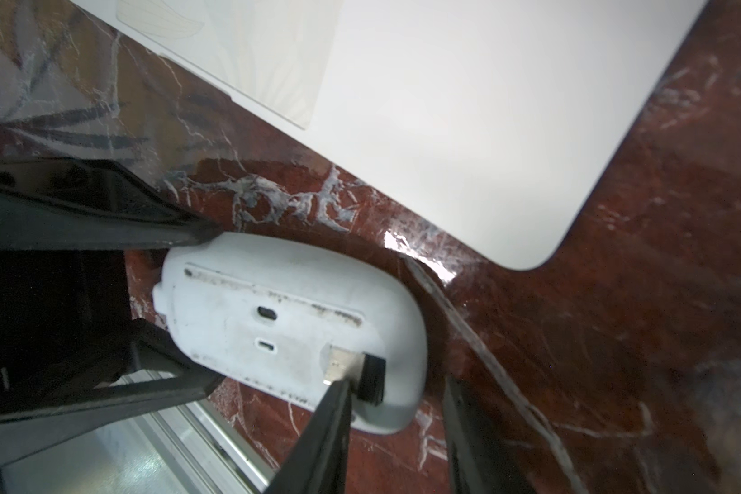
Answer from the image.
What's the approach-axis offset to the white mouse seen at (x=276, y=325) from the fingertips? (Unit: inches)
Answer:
Approximately 0.5 in.
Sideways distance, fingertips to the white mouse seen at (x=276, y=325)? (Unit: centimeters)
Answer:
About 4.1 cm left, I think.
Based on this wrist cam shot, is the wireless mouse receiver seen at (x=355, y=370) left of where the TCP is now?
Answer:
yes
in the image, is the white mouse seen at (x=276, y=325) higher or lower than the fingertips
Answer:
The white mouse seen at (x=276, y=325) is higher in the image.
